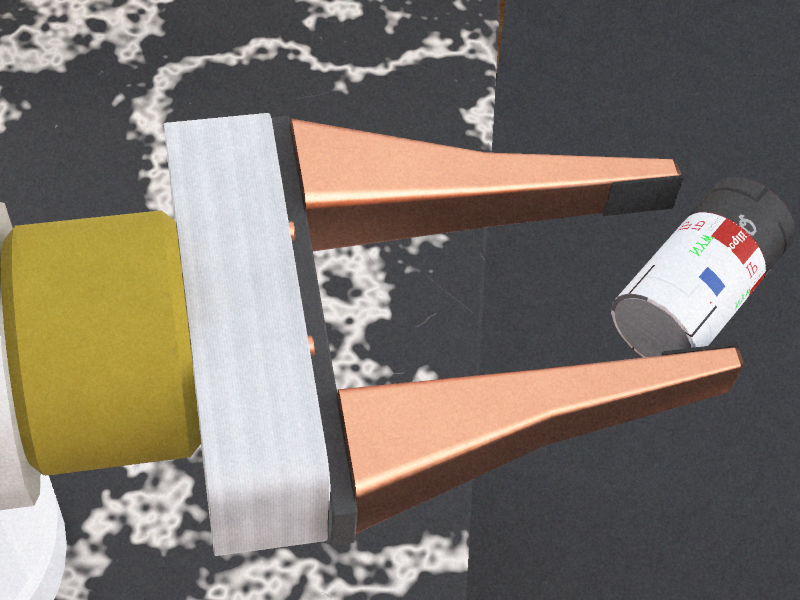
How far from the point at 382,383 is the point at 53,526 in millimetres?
178

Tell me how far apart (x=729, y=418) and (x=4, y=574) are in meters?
1.295

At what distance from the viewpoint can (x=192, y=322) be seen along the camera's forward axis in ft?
1.219

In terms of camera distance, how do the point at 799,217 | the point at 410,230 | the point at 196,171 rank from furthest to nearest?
the point at 799,217 → the point at 410,230 → the point at 196,171

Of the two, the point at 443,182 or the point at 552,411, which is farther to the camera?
the point at 443,182

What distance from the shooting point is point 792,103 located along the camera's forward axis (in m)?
2.129

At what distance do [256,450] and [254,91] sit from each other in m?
0.554

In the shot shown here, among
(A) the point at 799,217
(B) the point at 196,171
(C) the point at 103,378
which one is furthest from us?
(A) the point at 799,217

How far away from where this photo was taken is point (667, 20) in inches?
87.10

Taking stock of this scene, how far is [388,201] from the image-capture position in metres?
0.408

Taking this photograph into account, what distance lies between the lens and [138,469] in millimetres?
745

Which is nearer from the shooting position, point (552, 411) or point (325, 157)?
point (552, 411)

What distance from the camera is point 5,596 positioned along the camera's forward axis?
67.0 centimetres

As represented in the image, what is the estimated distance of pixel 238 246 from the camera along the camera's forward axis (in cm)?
38.4

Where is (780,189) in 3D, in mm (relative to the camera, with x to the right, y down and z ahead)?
(500, -145, 2042)

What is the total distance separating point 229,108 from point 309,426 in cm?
54.1

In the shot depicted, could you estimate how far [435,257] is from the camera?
821 mm

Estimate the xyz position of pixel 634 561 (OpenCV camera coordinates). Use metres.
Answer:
(0.262, 0.292, 1.734)

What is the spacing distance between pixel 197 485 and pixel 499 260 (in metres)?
1.251

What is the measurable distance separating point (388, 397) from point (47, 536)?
359 mm

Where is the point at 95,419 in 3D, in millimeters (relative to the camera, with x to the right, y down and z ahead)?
(-71, 28, 364)

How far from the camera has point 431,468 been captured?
0.367m
